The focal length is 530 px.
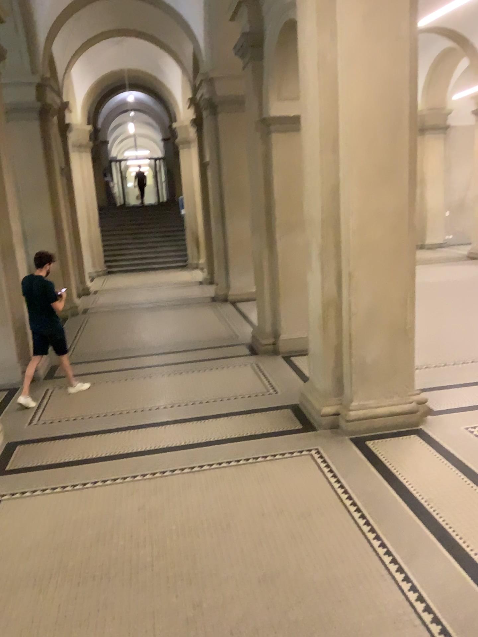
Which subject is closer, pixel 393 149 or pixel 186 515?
pixel 186 515

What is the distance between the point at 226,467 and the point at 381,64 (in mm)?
3575

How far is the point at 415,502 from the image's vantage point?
12.4ft

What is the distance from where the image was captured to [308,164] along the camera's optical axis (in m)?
4.77

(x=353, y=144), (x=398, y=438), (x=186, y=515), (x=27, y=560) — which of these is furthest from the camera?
(x=398, y=438)

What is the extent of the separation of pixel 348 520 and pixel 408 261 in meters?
2.34

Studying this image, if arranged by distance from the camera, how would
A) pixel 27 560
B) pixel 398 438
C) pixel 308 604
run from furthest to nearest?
1. pixel 398 438
2. pixel 27 560
3. pixel 308 604

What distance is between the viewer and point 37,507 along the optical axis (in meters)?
4.03

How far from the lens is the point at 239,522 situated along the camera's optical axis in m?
3.69

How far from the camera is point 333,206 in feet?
15.3

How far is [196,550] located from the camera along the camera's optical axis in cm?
343

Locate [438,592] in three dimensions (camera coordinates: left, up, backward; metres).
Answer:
(-1.11, -1.54, -2.95)

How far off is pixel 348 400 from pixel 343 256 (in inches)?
53.7

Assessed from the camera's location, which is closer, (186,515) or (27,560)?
(27,560)

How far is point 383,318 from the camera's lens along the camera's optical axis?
4.86 m

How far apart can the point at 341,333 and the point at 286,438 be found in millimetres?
1100

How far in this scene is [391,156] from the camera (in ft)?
14.9

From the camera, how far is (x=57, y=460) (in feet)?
15.4

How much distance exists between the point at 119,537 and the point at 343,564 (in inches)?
59.4

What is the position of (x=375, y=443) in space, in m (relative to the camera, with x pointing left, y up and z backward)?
(-1.22, -1.13, -4.73)

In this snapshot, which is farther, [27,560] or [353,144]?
[353,144]

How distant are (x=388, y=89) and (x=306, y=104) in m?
0.72

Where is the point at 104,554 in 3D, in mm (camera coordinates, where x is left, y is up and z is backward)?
(881, -1551, -3436)
